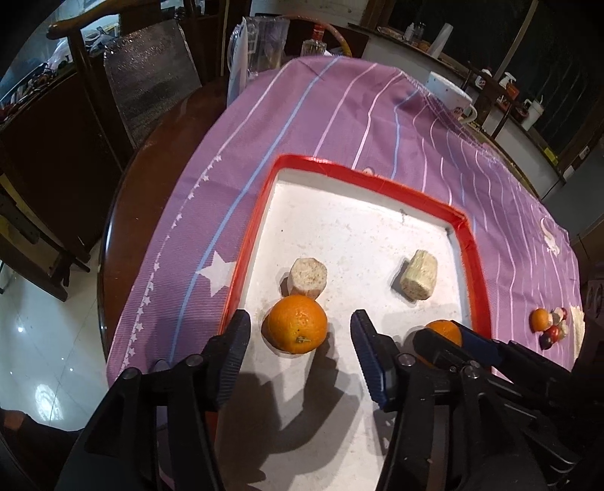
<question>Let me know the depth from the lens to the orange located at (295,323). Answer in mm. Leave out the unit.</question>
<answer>118</answer>
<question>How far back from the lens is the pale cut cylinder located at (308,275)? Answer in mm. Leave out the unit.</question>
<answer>137</answer>
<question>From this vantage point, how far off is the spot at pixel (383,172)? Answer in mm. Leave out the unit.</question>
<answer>227</answer>
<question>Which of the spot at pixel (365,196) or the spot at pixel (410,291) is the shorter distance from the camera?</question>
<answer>spot at pixel (410,291)</answer>
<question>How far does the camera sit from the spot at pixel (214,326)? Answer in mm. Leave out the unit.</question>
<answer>139</answer>
